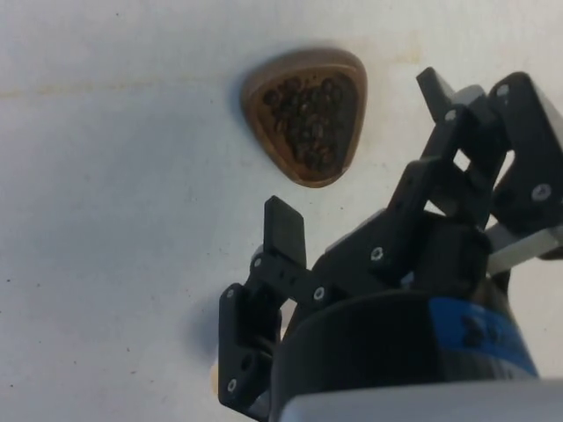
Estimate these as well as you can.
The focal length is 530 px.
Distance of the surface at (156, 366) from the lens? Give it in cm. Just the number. 49.2
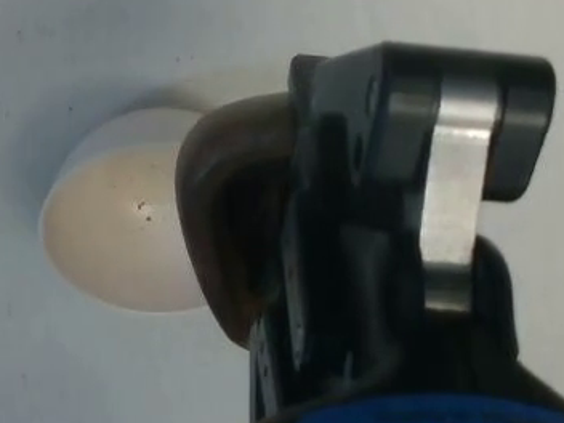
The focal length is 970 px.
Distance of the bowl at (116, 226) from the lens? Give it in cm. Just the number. 51.3
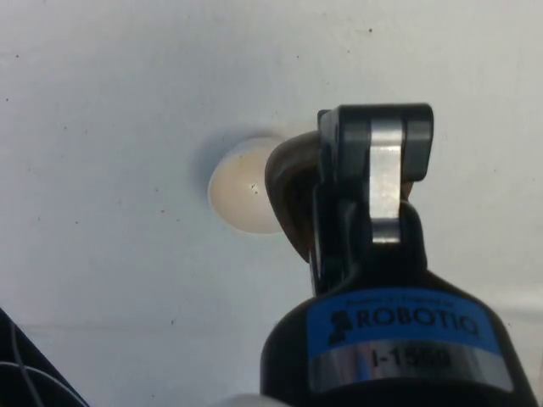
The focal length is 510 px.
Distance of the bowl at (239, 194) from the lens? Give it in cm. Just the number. 59.6
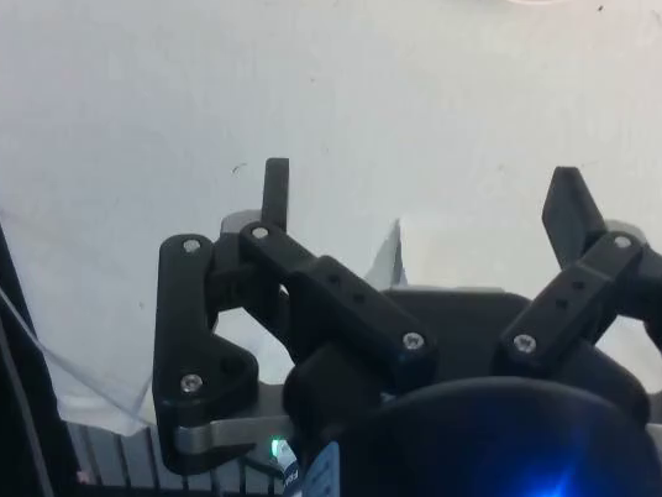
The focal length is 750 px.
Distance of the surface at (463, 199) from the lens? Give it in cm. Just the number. 67.7
